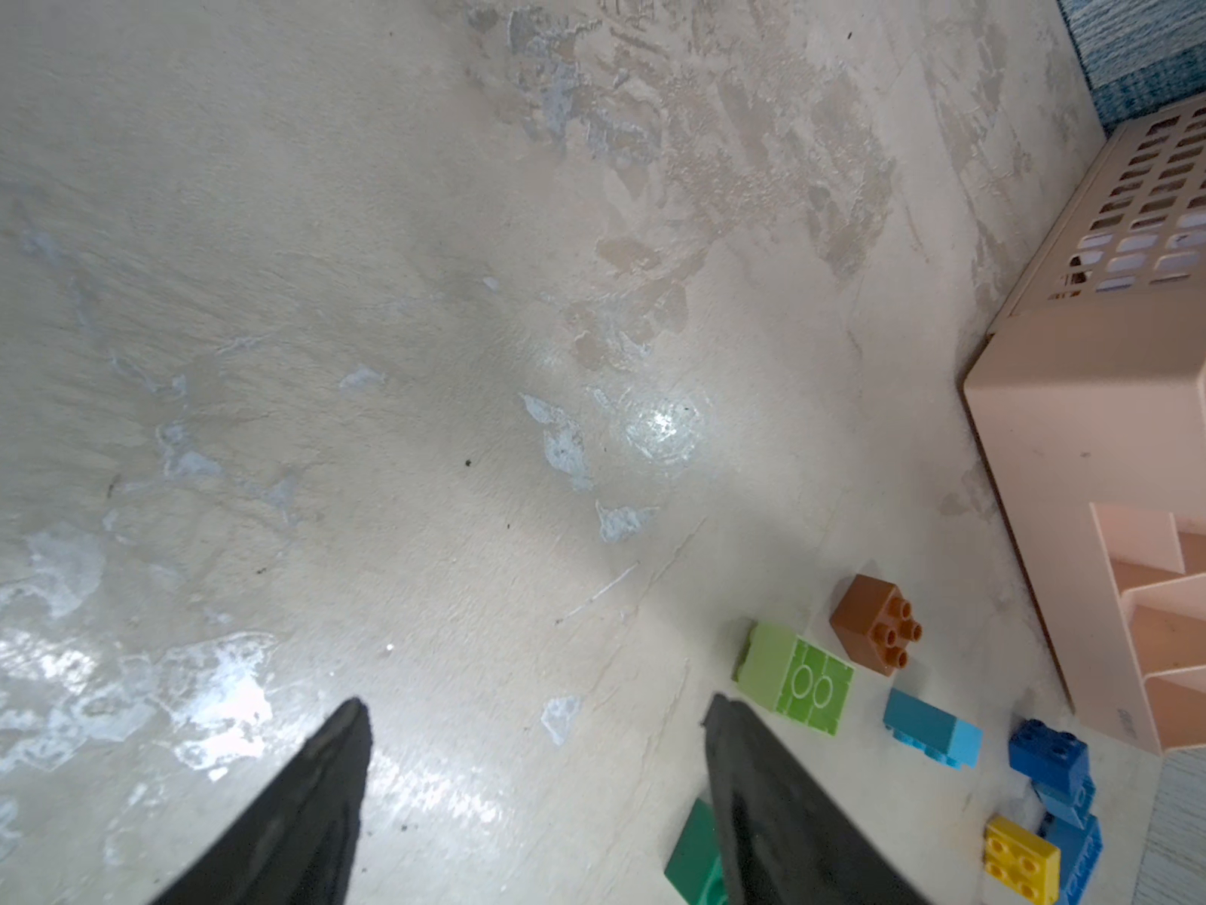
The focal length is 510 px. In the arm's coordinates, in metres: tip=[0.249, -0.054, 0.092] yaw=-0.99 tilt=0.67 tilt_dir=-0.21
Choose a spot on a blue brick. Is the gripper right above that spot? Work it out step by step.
Blue brick: at (1048, 756)
Where the gripper would land: (436, 607)
Error right in the image ≈ 0.405 m
Error up in the image ≈ -0.150 m
Image right, in the arm's axes = (cos(yaw), sin(yaw)) = (cos(-0.99), sin(-0.99)) = (0.549, -0.836)
Image up, in the arm's axes = (-sin(yaw), cos(yaw)) = (0.836, 0.549)
Move = error right × image right + error up × image up = 0.405 × (0.549, -0.836) + (-0.150) × (0.836, 0.549) = (0.097, -0.421) m
New position = tip + move = (0.249, -0.054) + (0.097, -0.421) = (0.346, -0.475) m
Distance to move = √(0.097² + (-0.421)²) = 0.432 m
Lined up (within 0.02 m)? 0.432 ≥ 0.02, so no
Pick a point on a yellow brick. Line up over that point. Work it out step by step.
Yellow brick: at (1022, 859)
Where the gripper would land: (436, 607)
Error right in the image ≈ 0.371 m
Error up in the image ≈ -0.203 m
Image right, in the arm's axes = (cos(yaw), sin(yaw)) = (cos(-0.99), sin(-0.99)) = (0.549, -0.836)
Image up, in the arm's axes = (-sin(yaw), cos(yaw)) = (0.836, 0.549)
Move = error right × image right + error up × image up = 0.371 × (0.549, -0.836) + (-0.203) × (0.836, 0.549) = (0.034, -0.422) m
New position = tip + move = (0.249, -0.054) + (0.034, -0.422) = (0.283, -0.476) m
Distance to move = √(0.034² + (-0.422)²) = 0.423 m
Lined up before moving (within 0.02 m)? 0.423 ≥ 0.02, so no
